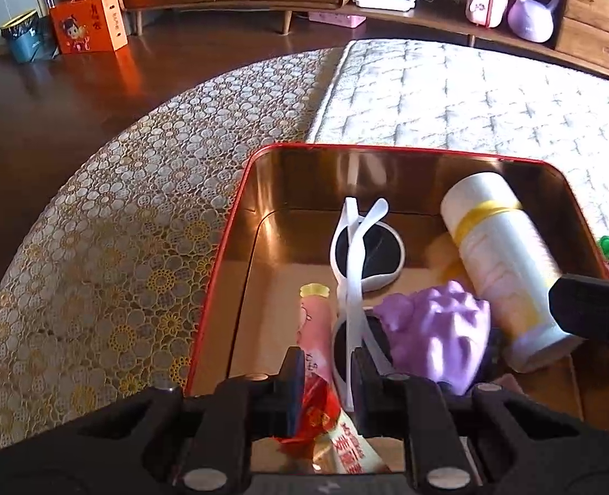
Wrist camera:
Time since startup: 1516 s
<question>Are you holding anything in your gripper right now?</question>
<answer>My fingers look open over the items in the container, and I don't seem to be holding anything.</answer>
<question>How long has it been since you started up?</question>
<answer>It has been 1516 seconds since I started up.</answer>
<question>Find the depth of the purple knobbly toy at (x=434, y=327). Give it in centimetres.</question>
<answer>15.9</answer>
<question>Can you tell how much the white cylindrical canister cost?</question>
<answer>No, I can't tell its price.</answer>
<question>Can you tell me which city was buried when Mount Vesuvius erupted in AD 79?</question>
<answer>Pompeii was buried by that eruption, along with nearby towns such as Herculaneum.</answer>
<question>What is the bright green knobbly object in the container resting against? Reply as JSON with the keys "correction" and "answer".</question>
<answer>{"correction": "The knobbly object is purple, not bright green.", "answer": "It sits beside the white cylindrical canister."}</answer>
